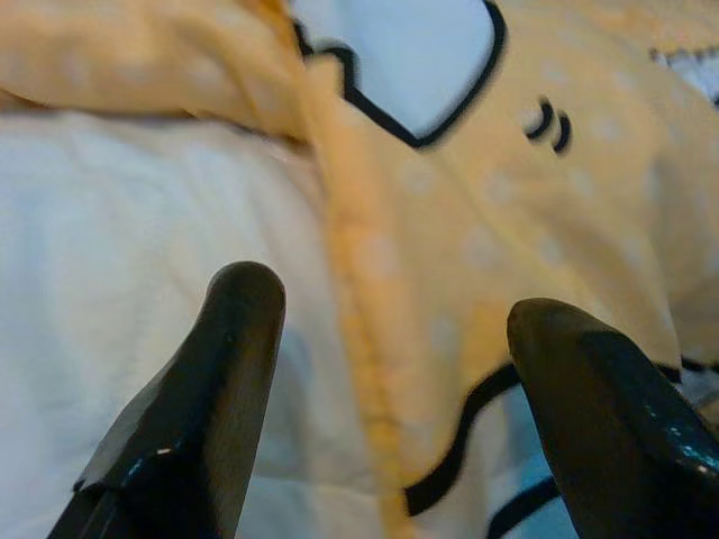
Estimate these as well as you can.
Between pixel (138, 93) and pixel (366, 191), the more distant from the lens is pixel (138, 93).
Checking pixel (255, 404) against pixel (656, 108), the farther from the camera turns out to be pixel (656, 108).
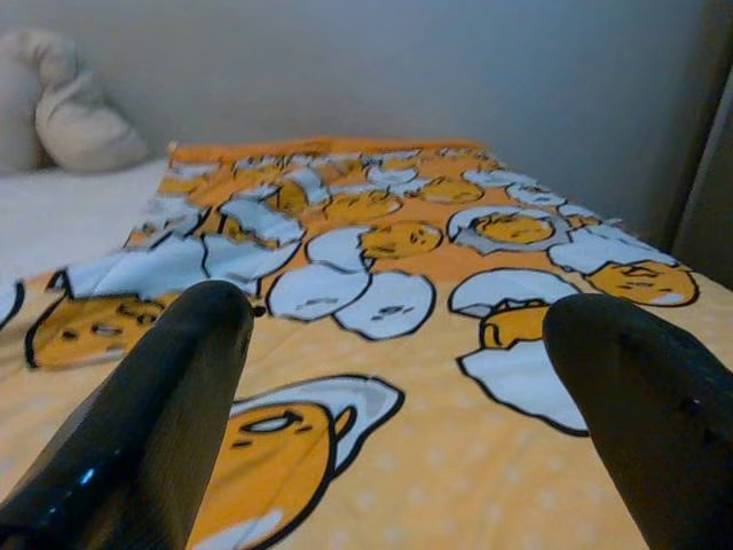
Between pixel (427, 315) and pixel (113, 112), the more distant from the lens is pixel (113, 112).
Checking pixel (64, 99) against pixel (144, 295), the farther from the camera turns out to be pixel (64, 99).
